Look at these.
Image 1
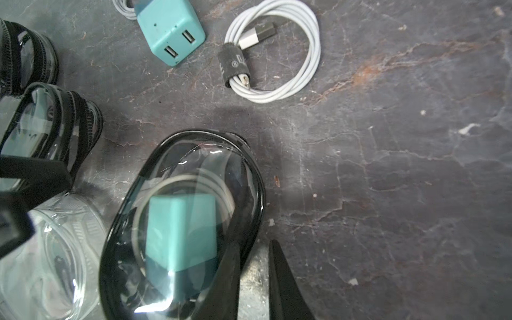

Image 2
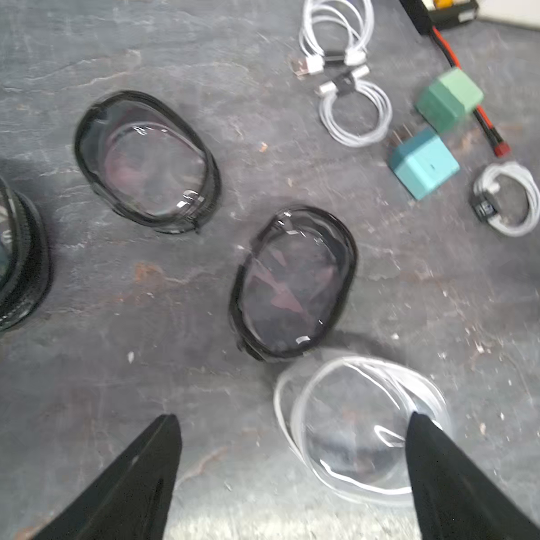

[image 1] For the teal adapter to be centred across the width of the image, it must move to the right.
